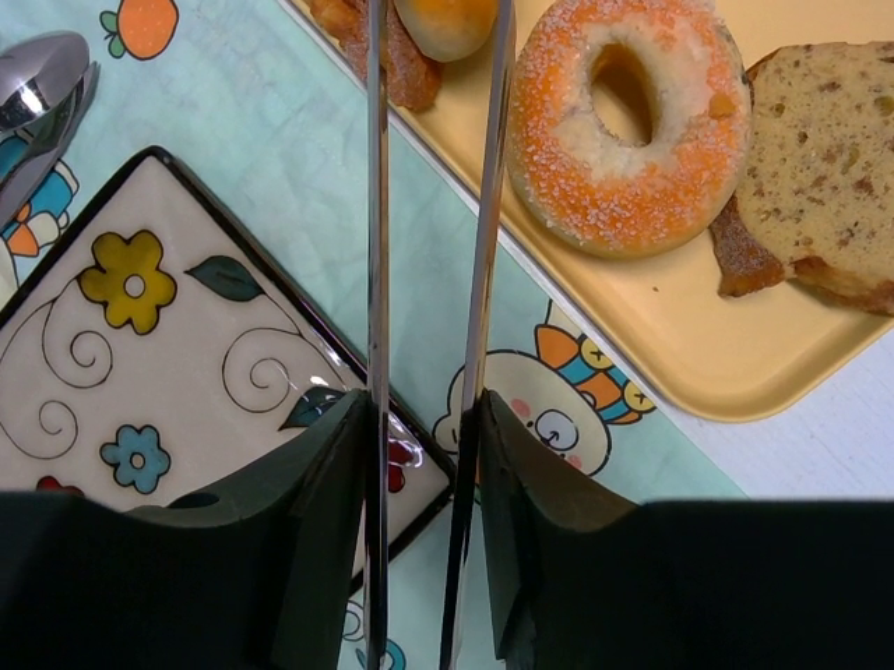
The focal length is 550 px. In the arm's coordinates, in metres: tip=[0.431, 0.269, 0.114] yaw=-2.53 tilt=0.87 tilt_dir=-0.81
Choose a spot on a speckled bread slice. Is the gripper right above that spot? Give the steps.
Speckled bread slice: pixel (824, 168)
Going straight down, the gripper lands at: (470, 375)
Offset right in the picture ≈ 0.126 m
Offset up in the picture ≈ 0.077 m
Picture right, in the arm's axes = (cos(yaw), sin(yaw)) = (cos(-2.53), sin(-2.53)) = (-0.819, -0.574)
Picture up, in the arm's axes = (-sin(yaw), cos(yaw)) = (0.574, -0.819)
Move = offset right · picture right + offset up · picture up = 0.126 · (-0.819, -0.574) + 0.077 · (0.574, -0.819) = (-0.059, -0.135) m
Target = tip + move = (0.431, 0.269) + (-0.059, -0.135) = (0.372, 0.134) m
Distance to move = √((-0.059)² + (-0.135)²) = 0.147 m
Lined up (within 0.02 m)? 0.147 ≥ 0.02, so no
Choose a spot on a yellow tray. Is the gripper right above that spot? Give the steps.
Yellow tray: pixel (782, 377)
Going straight down, the gripper lands at: (470, 375)
Offset right in the picture ≈ 0.125 m
Offset up in the picture ≈ 0.002 m
Picture right, in the arm's axes = (cos(yaw), sin(yaw)) = (cos(-2.53), sin(-2.53)) = (-0.819, -0.574)
Picture up, in the arm's axes = (-sin(yaw), cos(yaw)) = (0.574, -0.819)
Move = offset right · picture right + offset up · picture up = 0.125 · (-0.819, -0.574) + 0.002 · (0.574, -0.819) = (-0.101, -0.073) m
Target = tip + move = (0.431, 0.269) + (-0.101, -0.073) = (0.330, 0.196) m
Distance to move = √((-0.101)² + (-0.073)²) = 0.125 m
Lined up (within 0.02 m)? 0.125 ≥ 0.02, so no
